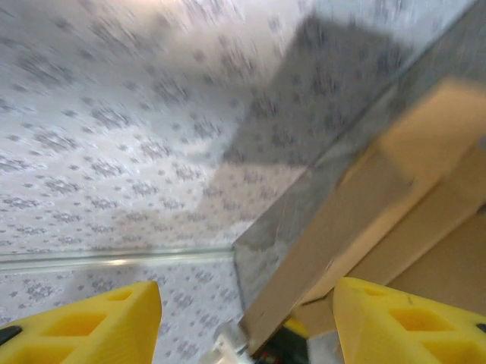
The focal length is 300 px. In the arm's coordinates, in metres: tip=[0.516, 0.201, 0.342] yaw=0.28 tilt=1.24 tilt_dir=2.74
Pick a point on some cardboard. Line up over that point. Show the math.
Cardboard: pixel (419, 151)
Going straight down, the gripper lands: right of the picture
Error right in the picture ≈ -0.065 m
Error up in the picture ≈ 0.087 m
Picture right, in the arm's axes = (cos(yaw), sin(yaw)) = (cos(0.28), sin(0.28)) = (0.961, 0.276)
Picture up, in the arm's axes = (-sin(yaw), cos(yaw)) = (-0.276, 0.961)
Move = error right · picture right + error up · picture up = -0.065 · (0.961, 0.276) + 0.087 · (-0.276, 0.961) = (-0.086, 0.066) m
Target = tip + move = (0.516, 0.201) + (-0.086, 0.066) = (0.430, 0.267) m
Length of the move = √((-0.086)² + 0.066²) = 0.108 m
Lined up before moving (within 0.02 m)? 0.108 ≥ 0.02, so no
